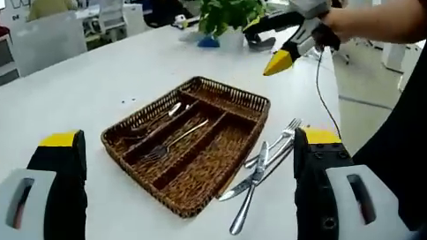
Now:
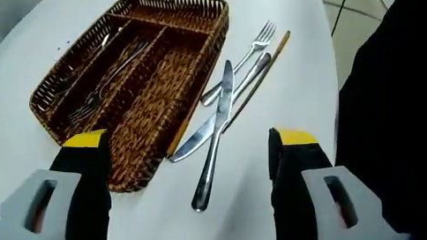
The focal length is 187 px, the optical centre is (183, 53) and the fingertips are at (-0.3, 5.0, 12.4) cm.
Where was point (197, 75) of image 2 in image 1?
[244, 148]
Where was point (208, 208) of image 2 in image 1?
[240, 234]
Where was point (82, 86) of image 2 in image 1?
[153, 140]
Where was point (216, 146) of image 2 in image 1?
[251, 193]
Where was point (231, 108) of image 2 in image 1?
[264, 171]
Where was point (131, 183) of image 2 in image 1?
[187, 210]
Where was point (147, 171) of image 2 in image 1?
[201, 204]
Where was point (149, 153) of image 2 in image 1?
[204, 194]
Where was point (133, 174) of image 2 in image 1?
[190, 205]
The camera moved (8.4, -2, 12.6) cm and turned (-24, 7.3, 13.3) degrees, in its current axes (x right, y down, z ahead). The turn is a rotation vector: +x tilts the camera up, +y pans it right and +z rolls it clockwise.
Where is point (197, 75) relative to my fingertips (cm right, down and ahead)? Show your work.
Same point in image 1: (244, 148)
Lens distortion: too large to triangulate
Estimated depth ≈ 25.4 cm
Right of the camera = (x - centre x) × depth / focal length = (197 - 183) × 25.4 / 187 = 1.9 cm
Down from the camera = (y - centre y) × depth / focal length = (75 - 53) × 25.4 / 187 = 3.0 cm
Offset = (right, down, depth) - fingertips = (1.9, 3.0, 25.4) - (-0.3, 5.0, 12.4) = (2.2, -2.0, 13.0) cm
Between the fingers? no
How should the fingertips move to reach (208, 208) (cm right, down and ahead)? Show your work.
Same point in image 1: (240, 234)
Lens distortion: too large to triangulate
Estimated depth ≈ 15.8 cm
Right of the camera ≈ 2.9 cm
Down from the camera ≈ 17.9 cm
Offset = (right, down, depth) - fingertips = (2.9, 17.9, 15.8) - (-0.3, 5.0, 12.4) = (3.2, 12.9, 3.4) cm
Between the fingers? no
